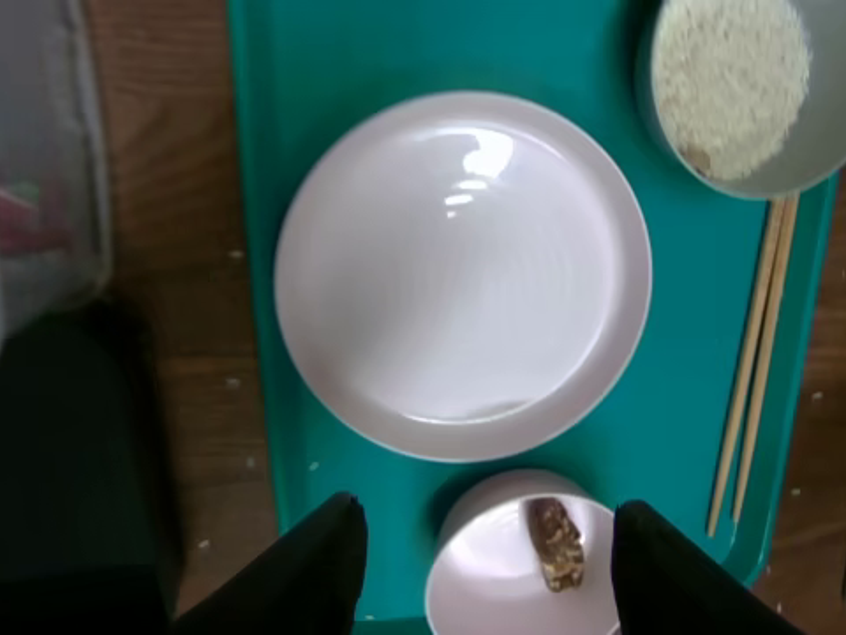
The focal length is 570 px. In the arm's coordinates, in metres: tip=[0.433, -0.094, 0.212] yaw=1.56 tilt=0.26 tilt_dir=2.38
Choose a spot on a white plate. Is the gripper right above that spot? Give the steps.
White plate: at (464, 263)
Spot straight below the gripper: (416, 279)
Error right in the picture: about 0.024 m
Error up in the picture: about 0.008 m
Picture right, in the arm's axes = (cos(yaw), sin(yaw)) = (cos(1.56), sin(1.56)) = (0.011, 1.000)
Picture up, in the arm's axes = (-sin(yaw), cos(yaw)) = (-1.000, 0.011)
Move = error right * picture right + error up * picture up = 0.024 * (0.011, 1.000) + 0.008 * (-1.000, 0.011) = (-0.008, 0.024) m
Goal = tip + move = (0.433, -0.094) + (-0.008, 0.024) = (0.425, -0.070) m
Length of the move = sqrt((-0.008)^2 + 0.024^2) = 0.025 m
Lined up (within 0.02 m)? 0.025 >= 0.02, so no
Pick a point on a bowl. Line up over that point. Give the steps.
Bowl: at (492, 598)
Spot straight below the gripper: (416, 279)
Error right in the picture: about 0.040 m
Error up in the picture: about -0.195 m
Picture right, in the arm's axes = (cos(yaw), sin(yaw)) = (cos(1.56), sin(1.56)) = (0.011, 1.000)
Picture up, in the arm's axes = (-sin(yaw), cos(yaw)) = (-1.000, 0.011)
Move = error right * picture right + error up * picture up = 0.040 * (0.011, 1.000) + (-0.195) * (-1.000, 0.011) = (0.195, 0.038) m
Goal = tip + move = (0.433, -0.094) + (0.195, 0.038) = (0.628, -0.056) m
Length of the move = sqrt(0.195^2 + 0.038^2) = 0.199 m
Lined up before moving (within 0.02 m)? 0.199 >= 0.02, so no
